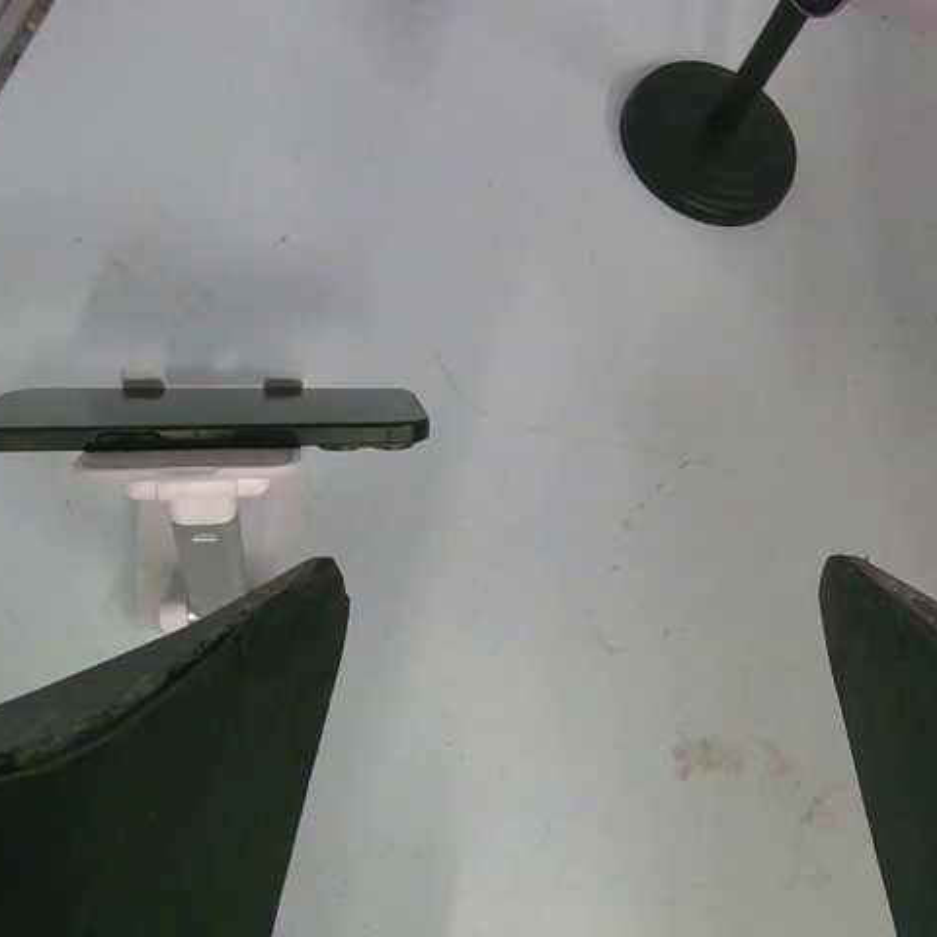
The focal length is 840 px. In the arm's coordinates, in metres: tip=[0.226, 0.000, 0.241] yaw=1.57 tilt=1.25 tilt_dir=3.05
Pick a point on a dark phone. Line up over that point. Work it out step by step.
Dark phone: at (55, 418)
Spot straight below the gripper: (428, 695)
Offset right in the image ≈ -0.133 m
Offset up in the image ≈ 0.074 m
Image right, in the arm's axes = (cos(yaw), sin(yaw)) = (cos(1.57), sin(1.57)) = (0.001, 1.000)
Image up, in the arm's axes = (-sin(yaw), cos(yaw)) = (-1.000, 0.001)
Move = offset right · image right + offset up · image up = -0.133 · (0.001, 1.000) + 0.074 · (-1.000, 0.001) = (-0.074, -0.133) m
New position = tip + move = (0.226, 0.000) + (-0.074, -0.133) = (0.152, -0.133) m
Distance to move = √((-0.074)² + (-0.133)²) = 0.152 m
Lined up before moving (within 0.02 m)? 0.152 ≥ 0.02, so no
